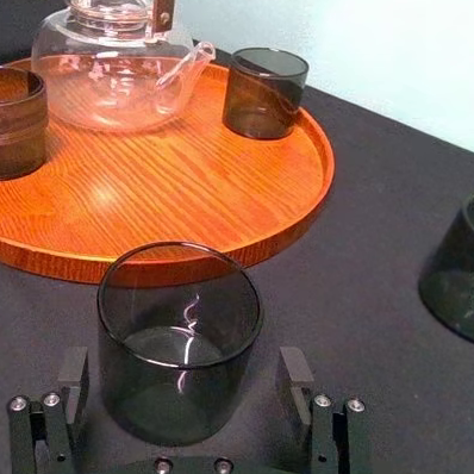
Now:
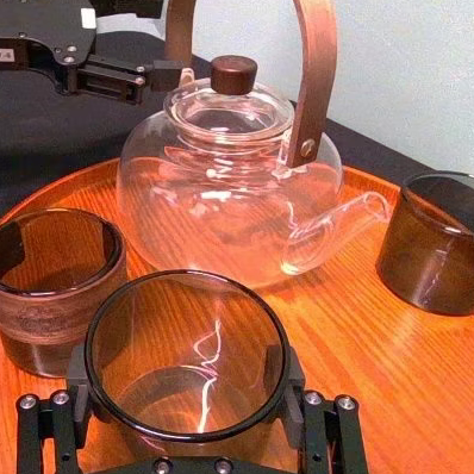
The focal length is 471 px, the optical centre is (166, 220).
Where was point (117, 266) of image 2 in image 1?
[42, 91]
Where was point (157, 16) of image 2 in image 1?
out of view
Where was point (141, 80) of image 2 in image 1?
out of view
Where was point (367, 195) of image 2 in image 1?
[202, 45]
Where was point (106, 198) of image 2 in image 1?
hidden
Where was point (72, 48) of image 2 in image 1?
out of view
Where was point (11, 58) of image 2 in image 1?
out of view
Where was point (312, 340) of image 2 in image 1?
[178, 156]
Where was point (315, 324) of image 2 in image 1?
[180, 148]
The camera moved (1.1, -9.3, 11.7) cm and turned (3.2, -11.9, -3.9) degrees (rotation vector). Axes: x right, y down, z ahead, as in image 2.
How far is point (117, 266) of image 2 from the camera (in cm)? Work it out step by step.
Same point in image 1: (42, 91)
Lens distortion: small
Corrected for the turn = (42, 91) rotated by (-3.2, 11.9, 3.9) degrees = (151, 118)
Parallax in y = 118 - 266 = -148 px
Pixels from centre = 118 - 220 = -102 px
Depth = (focal length · move down - pixels from centre · move ahead) / parallax = (471 · (-9.3) - (-102) · 11.7) / (-148) = (-4380.3 - (-1193.4)) / (-148) = -3186.9 / (-148) = 21.5 cm
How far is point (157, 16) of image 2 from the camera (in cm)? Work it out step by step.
Same point in image 1: out of view, so can't triangulate
Estimated depth ≈ 34.4 cm
